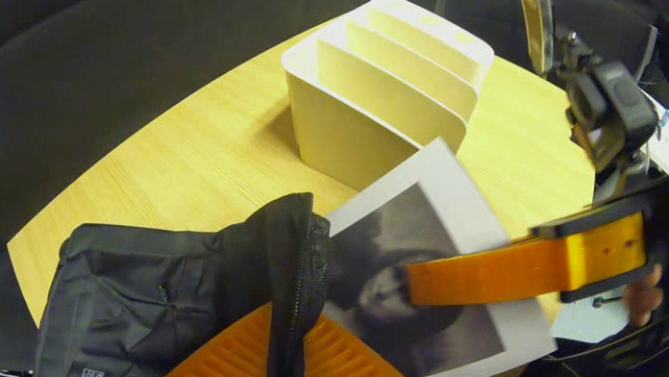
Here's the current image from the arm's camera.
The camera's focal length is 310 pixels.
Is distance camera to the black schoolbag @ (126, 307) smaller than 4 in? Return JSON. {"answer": false}
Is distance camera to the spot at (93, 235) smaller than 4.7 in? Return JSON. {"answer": false}
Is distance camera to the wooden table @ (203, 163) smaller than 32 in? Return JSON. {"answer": true}
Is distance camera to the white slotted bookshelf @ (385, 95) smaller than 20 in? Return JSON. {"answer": true}
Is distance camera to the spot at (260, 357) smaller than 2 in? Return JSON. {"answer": false}
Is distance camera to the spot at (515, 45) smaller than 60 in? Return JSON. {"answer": true}
